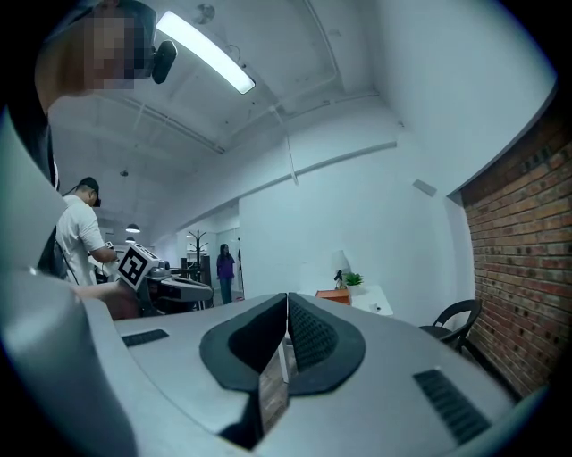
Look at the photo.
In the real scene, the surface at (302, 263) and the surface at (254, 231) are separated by 85 cm, point to point.
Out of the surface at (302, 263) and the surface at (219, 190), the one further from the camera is the surface at (219, 190).
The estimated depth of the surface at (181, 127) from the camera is 171 cm.
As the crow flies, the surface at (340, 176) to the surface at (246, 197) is 144 cm.
